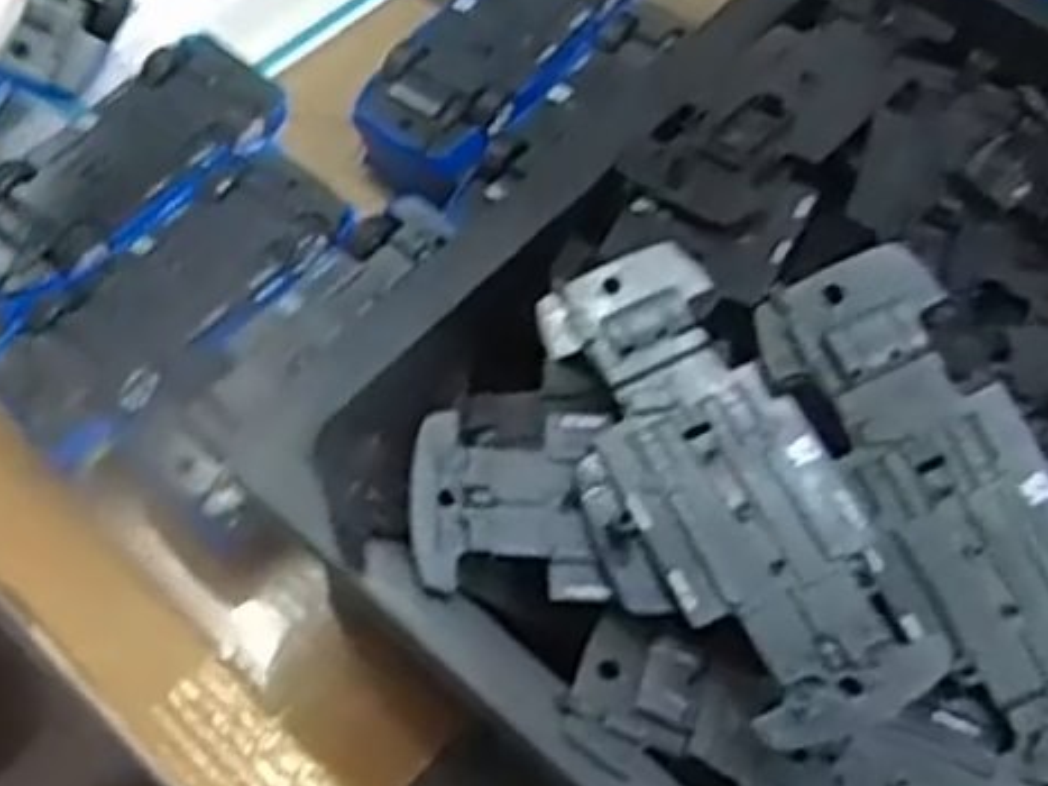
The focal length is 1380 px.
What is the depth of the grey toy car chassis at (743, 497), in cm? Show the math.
Opposite edges: (569, 281), (850, 732)
Physical size ≈ 13.1 cm
Apparent size = √((850 - 569)² + (732 - 281)²) = 531 px
Distance from the camera = focal length × physical size / apparent size = 1380 × 13.1 / 531 = 34.0 cm
